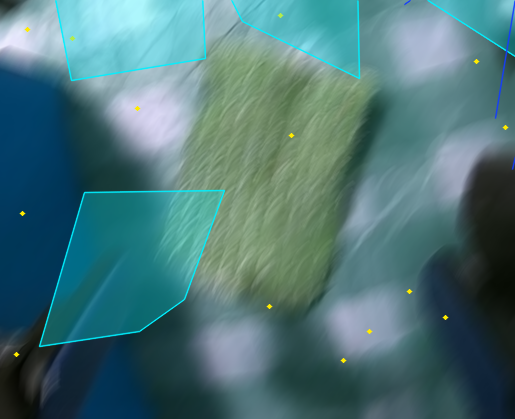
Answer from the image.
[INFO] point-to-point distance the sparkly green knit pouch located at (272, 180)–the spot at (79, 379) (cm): 11.3
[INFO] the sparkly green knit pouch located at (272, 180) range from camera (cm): 17.7
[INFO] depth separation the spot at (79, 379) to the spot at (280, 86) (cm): 8.6
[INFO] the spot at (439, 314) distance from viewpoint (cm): 11.0
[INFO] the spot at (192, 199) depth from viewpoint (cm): 18.6
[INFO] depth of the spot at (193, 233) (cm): 18.8
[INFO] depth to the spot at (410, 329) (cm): 19.4
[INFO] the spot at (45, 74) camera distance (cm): 18.1
